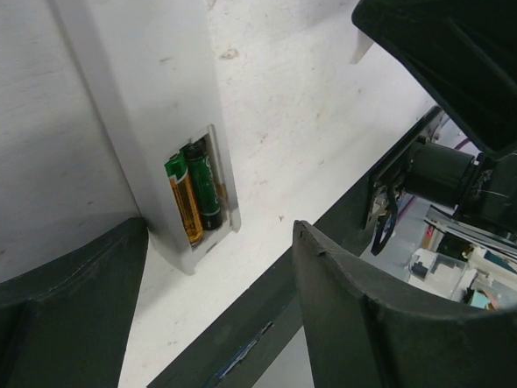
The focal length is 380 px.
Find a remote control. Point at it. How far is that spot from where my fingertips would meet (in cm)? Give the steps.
Where the fingertips would meet: at (218, 225), depth ≈ 14.9 cm
Remote control: at (132, 82), depth ≈ 10.1 cm
Ahead = object depth − fingertip depth = 10.1 − 14.9 = -4.8 cm
Right of the fingertips ≈ -2.1 cm
Down from the fingertips ≈ -4.3 cm
Distance = √(ahead² + right² + down²) = √((-4.8)² + (-2.1)² + (-4.3)²) = 6.8 cm
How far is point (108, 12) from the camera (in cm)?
8.8
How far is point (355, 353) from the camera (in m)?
0.07
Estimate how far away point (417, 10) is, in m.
0.13
